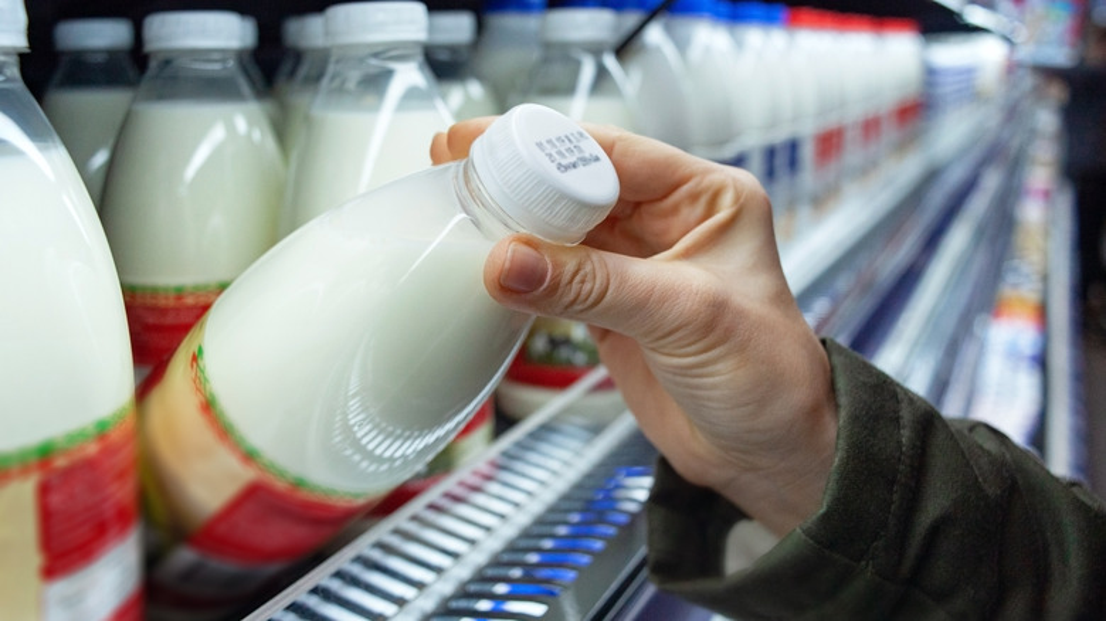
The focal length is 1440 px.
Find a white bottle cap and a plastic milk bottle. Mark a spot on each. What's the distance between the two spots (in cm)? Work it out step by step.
White bottle cap: at (546, 173), depth: about 38.3 cm
Plastic milk bottle: at (352, 352), depth: about 41.6 cm
Difference across the image: about 7.4 cm
Depth difference = 41.6 - 38.3 = 3.3 cm
Total distance = sqrt(difference across the image^2 + depth difference^2) = sqrt(7.4^2 + 3.3^2) = 8.1 cm
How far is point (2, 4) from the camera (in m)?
0.37
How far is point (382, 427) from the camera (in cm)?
43.1
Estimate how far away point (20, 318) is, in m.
0.37
